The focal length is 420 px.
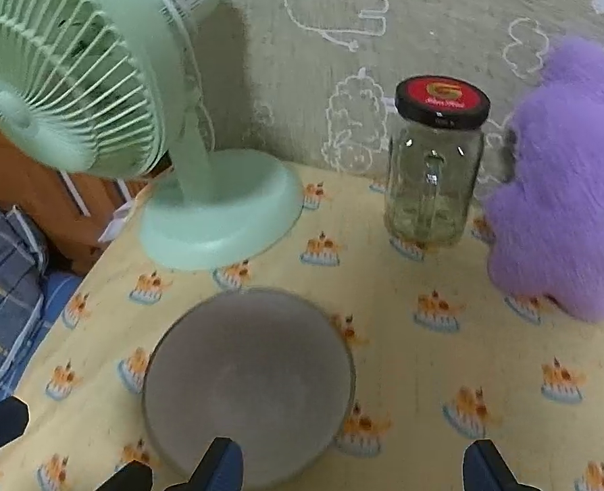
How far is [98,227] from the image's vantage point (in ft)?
2.45

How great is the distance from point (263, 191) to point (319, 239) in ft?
0.25

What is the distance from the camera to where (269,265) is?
14.56 inches

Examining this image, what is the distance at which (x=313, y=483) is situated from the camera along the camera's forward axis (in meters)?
0.24

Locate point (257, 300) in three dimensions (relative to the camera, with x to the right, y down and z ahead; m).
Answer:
(-0.028, 0.034, 0.264)

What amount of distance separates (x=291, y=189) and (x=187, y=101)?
0.18 m

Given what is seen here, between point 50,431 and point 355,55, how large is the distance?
0.42 meters

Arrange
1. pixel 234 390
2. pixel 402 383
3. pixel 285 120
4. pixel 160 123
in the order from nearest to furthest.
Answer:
1. pixel 160 123
2. pixel 234 390
3. pixel 402 383
4. pixel 285 120

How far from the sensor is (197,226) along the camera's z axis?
38.8 cm

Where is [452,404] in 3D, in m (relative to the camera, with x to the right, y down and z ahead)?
(0.106, 0.110, 0.264)

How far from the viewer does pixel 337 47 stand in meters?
0.36

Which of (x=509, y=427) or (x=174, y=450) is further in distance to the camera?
(x=509, y=427)

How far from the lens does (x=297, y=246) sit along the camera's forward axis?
0.38m

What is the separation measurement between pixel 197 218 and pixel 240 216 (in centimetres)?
4.3

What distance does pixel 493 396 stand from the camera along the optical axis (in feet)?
0.86

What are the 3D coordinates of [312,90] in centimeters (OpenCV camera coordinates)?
(0.7, -15.9, 40.6)

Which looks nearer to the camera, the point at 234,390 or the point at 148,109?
the point at 148,109

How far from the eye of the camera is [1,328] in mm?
680

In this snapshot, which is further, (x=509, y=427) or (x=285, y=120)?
(x=285, y=120)

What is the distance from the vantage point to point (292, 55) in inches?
15.14

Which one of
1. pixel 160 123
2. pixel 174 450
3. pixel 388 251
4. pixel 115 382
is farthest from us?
pixel 388 251

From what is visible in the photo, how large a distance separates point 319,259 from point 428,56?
0.679ft

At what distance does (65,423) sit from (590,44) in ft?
1.69
